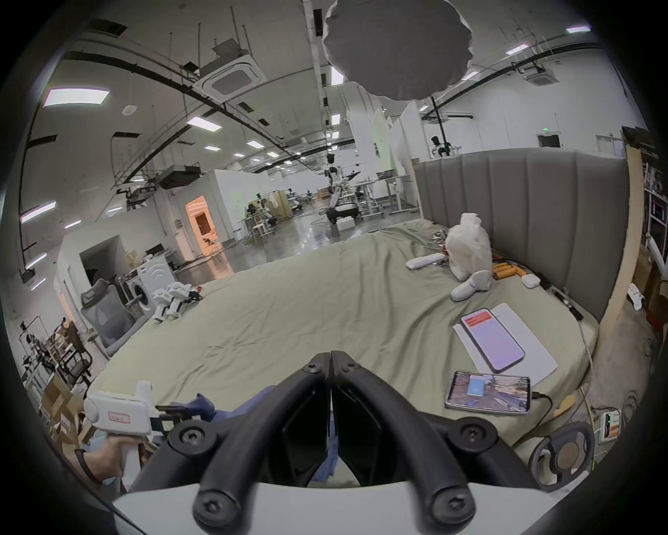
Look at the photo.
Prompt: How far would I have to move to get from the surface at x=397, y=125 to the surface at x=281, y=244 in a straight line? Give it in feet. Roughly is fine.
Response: Approx. 11 feet

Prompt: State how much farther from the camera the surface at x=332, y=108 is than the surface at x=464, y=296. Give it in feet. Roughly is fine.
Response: Approx. 18 feet

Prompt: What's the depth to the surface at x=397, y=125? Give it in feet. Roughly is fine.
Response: Approx. 10 feet

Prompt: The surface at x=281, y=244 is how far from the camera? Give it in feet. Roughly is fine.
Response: Approx. 14 feet

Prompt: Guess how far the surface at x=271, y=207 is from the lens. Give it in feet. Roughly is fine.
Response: Approx. 24 feet

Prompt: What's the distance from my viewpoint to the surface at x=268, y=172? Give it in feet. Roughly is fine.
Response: Approx. 24 feet

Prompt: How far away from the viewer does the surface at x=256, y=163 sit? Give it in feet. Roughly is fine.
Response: Approx. 23 feet

